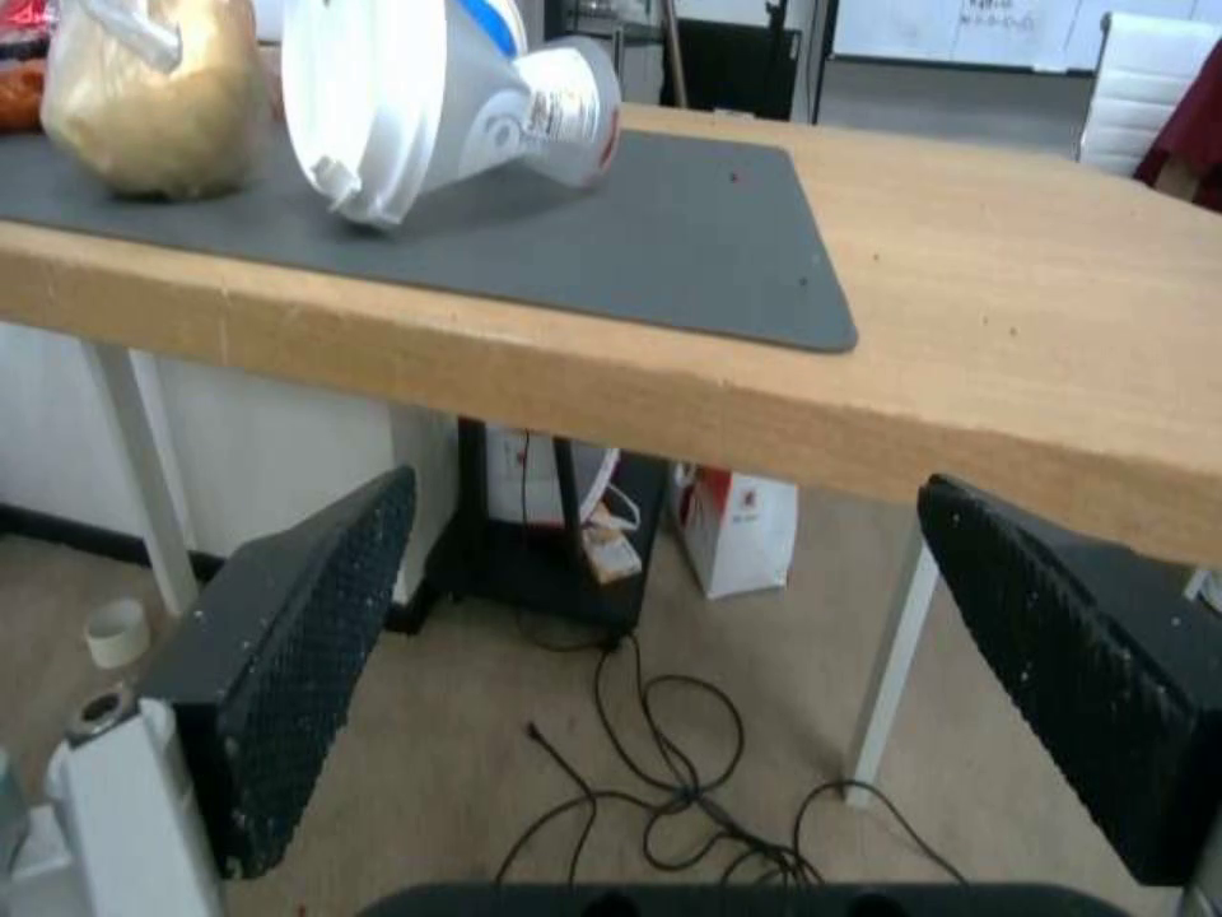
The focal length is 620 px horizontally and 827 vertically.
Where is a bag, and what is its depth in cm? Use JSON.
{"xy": [736, 520], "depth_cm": 125.4}
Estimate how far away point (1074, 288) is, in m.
0.245
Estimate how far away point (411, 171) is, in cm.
21.8
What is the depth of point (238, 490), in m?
1.137
